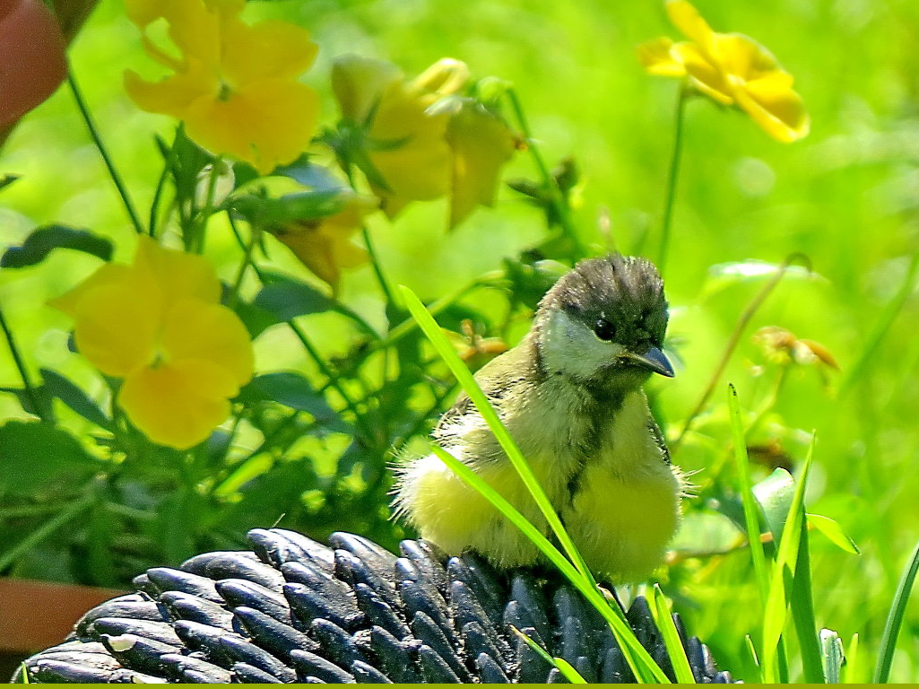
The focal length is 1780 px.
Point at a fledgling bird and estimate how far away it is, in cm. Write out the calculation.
Position in the image: (566, 431)
Opposite edges: (495, 564), (650, 264)
Size in pixels = √((650 - 495)² + (564 - 264)²) = 338 px
Actual size ≈ 9.6 cm
Depth = focal length × actual size / size in pixels = 1780 × 9.6 / 338 = 50.6 cm
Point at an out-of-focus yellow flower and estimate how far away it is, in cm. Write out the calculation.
Position in the image: (162, 341)
Opposite edges: (113, 264), (216, 425)
Size in pixels = √((216 - 113)² + (425 - 264)²) = 191 px
Actual size ≈ 5.1 cm
Depth = focal length × actual size / size in pixels = 1780 × 5.1 / 191 = 47.5 cm
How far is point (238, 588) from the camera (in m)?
0.44
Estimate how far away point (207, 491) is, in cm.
50.9
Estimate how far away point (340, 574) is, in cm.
44.2
